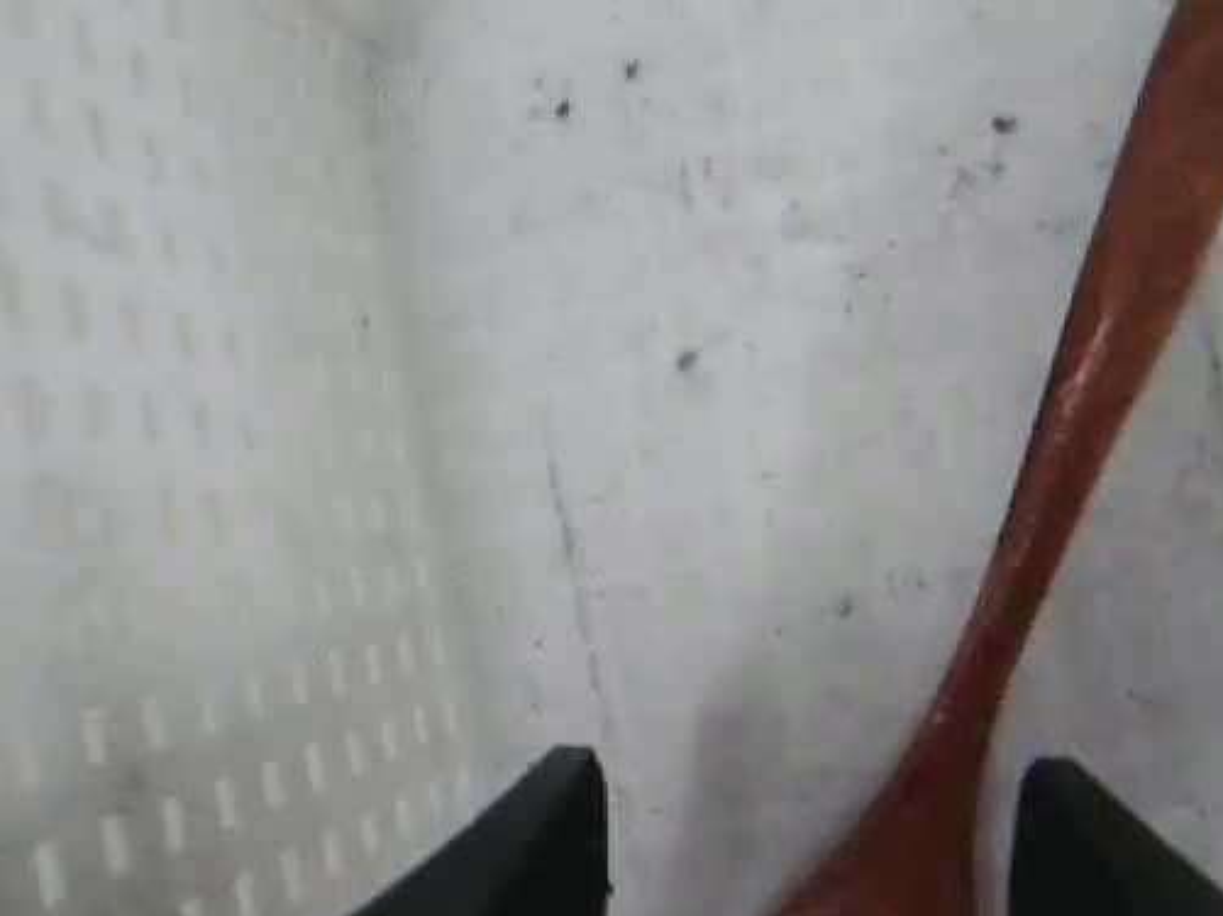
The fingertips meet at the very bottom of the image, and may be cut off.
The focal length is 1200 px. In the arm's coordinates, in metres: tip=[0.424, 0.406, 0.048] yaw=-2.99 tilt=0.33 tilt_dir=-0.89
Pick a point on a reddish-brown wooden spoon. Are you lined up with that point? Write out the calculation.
Reddish-brown wooden spoon: at (936, 802)
Where the gripper would land: (837, 765)
Error right in the picture ≈ 0.013 m
Error up in the picture ≈ -0.002 m
Picture right, in the arm's axes = (cos(yaw), sin(yaw)) = (cos(-2.99), sin(-2.99)) = (-0.989, -0.151)
Picture up, in the arm's axes = (-sin(yaw), cos(yaw)) = (0.151, -0.989)
Move = error right * picture right + error up * picture up = 0.013 * (-0.989, -0.151) + (-0.002) * (0.151, -0.989) = (-0.013, 0.000) m
Target = tip + move = (0.424, 0.406) + (-0.013, 0.000) = (0.411, 0.406) m
Length of the move = sqrt((-0.013)^2 + 0.000^2) = 0.013 m
Lined up (within 0.02 m)? 0.013 < 0.02, so yes
